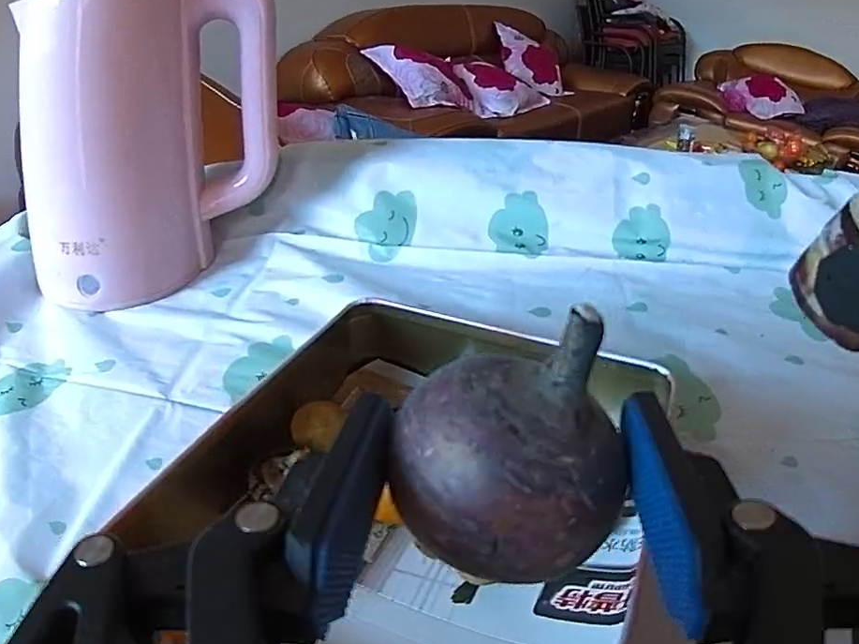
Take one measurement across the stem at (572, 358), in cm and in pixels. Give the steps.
True size ≈ 1.6 cm
Endpoints: (562, 388), (590, 306)
Size in the image = sqrt((590 - 562)^2 + (388 - 306)^2) = 87 px
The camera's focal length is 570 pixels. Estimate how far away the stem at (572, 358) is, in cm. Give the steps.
Depth = focal length * true size / size in the image = 570 * 1.6 / 87 = 10.5 cm
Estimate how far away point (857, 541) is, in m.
0.19
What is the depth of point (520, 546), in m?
0.09
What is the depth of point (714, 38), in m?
3.93
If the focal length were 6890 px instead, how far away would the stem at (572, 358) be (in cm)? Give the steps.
Depth = focal length * true size / size in the image = 6890 * 1.6 / 87 = 126.7 cm
